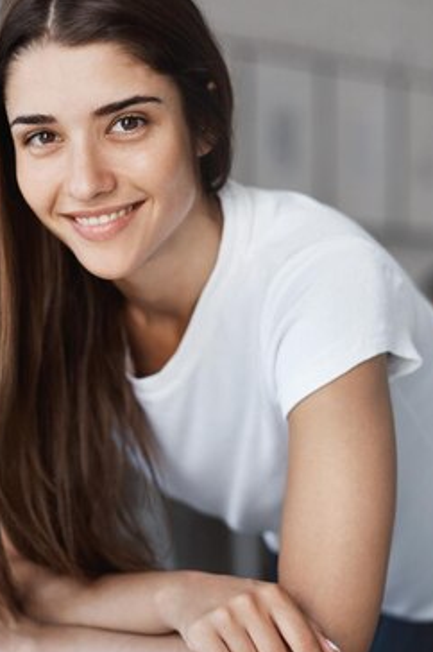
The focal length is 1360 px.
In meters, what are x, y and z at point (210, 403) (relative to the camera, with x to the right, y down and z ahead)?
(-0.01, 0.09, 1.51)

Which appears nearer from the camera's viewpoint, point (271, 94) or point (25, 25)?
point (25, 25)

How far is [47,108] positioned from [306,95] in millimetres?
3883

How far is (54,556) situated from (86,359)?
22 centimetres

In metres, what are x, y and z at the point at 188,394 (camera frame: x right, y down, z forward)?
(-0.03, 0.08, 1.50)

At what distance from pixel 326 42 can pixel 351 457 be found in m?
4.20

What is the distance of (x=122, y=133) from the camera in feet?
4.50

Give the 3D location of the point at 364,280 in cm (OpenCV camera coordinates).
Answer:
(14, -4, 131)

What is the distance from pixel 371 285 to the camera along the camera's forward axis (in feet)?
4.28

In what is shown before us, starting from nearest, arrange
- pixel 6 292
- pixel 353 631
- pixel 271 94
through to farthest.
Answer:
1. pixel 353 631
2. pixel 6 292
3. pixel 271 94

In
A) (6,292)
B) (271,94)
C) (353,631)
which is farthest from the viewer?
(271,94)

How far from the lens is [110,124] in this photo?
53.6 inches

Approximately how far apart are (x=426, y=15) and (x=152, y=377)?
4.46 m

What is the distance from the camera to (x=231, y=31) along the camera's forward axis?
485 centimetres

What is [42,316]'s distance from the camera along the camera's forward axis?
59.2 inches

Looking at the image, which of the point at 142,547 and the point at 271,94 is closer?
the point at 142,547

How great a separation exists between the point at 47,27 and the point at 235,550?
1.57 metres

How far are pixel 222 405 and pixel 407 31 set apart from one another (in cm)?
434

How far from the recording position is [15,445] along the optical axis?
1.46 meters

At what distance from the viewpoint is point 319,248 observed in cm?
136

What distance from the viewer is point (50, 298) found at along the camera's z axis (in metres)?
1.53

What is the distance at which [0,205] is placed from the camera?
1.47m
